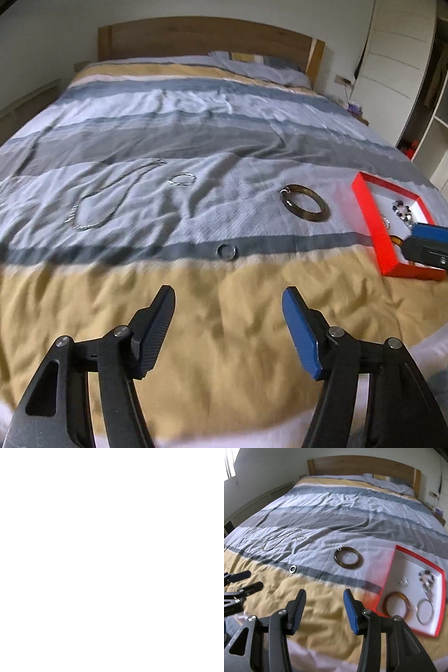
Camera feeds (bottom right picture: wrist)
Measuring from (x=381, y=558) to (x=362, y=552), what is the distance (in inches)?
2.38

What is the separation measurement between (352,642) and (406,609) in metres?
0.149

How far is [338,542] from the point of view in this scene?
0.342 metres

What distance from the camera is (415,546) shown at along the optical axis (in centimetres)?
31.5

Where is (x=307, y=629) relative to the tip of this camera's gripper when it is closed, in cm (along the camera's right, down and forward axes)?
(-4.1, 9.8, 4.5)

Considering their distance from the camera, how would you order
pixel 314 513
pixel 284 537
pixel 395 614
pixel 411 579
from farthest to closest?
pixel 314 513
pixel 284 537
pixel 411 579
pixel 395 614

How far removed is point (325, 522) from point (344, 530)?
95mm

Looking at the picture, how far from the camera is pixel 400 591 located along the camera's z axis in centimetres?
22.4

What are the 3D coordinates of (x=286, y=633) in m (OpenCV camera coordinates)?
(-0.035, 0.054, 0.058)

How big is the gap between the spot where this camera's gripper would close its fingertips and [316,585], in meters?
0.124

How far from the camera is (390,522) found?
1.415ft

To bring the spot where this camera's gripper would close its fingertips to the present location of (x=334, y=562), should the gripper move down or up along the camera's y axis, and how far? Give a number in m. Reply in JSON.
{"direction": "up", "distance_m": 0.034}

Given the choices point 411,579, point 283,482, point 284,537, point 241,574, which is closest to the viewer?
point 241,574

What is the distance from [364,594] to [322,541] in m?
0.217

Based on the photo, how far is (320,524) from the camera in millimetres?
420

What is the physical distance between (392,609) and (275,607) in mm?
269

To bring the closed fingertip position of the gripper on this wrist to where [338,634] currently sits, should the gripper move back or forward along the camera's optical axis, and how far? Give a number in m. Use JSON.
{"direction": "forward", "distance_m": 0.041}

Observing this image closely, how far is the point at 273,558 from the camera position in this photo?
30.8 centimetres

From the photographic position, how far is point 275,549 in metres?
0.335

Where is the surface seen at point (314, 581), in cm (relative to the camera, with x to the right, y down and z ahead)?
(-5.1, 5.2, 25.2)

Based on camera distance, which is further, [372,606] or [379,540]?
[379,540]

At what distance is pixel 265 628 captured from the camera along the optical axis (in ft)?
0.178

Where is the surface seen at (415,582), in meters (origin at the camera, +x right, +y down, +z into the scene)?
(0.226, 0.060, 0.232)

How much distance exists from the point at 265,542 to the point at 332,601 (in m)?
0.368

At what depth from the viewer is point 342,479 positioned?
108.1 centimetres

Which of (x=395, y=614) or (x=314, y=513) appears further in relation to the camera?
(x=314, y=513)

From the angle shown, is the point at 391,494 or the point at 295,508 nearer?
the point at 295,508
